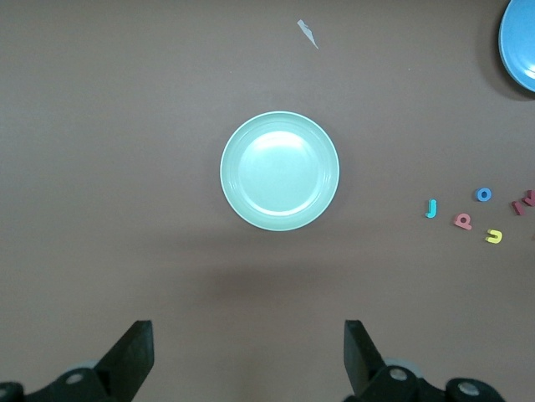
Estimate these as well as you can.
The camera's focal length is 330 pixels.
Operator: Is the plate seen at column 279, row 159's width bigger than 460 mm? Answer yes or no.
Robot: No.
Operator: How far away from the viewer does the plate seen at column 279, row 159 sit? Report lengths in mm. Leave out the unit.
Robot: 555
